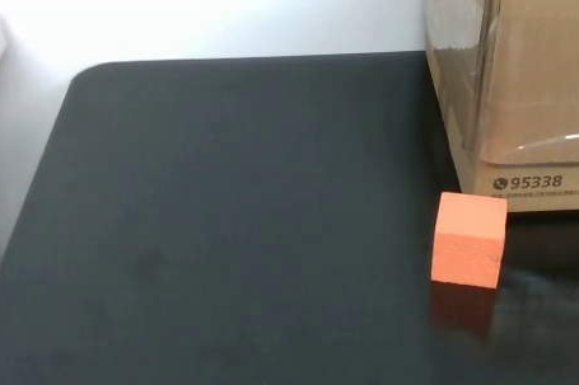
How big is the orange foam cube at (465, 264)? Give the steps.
Physical span ≈ 7.5 cm
Endpoints: (458, 325), (475, 195)
Span in the image = √((475 - 458)² + (325 - 195)²) = 131 px
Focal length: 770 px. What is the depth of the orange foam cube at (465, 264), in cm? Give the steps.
Depth = focal length · physical span / span in the image = 770 · 7.5 / 131 = 44.1 cm
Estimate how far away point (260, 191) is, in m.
0.498
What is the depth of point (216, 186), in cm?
50.2
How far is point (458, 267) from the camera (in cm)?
42.5
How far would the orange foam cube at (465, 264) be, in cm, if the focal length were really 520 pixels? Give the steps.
Depth = focal length · physical span / span in the image = 520 · 7.5 / 131 = 29.8 cm
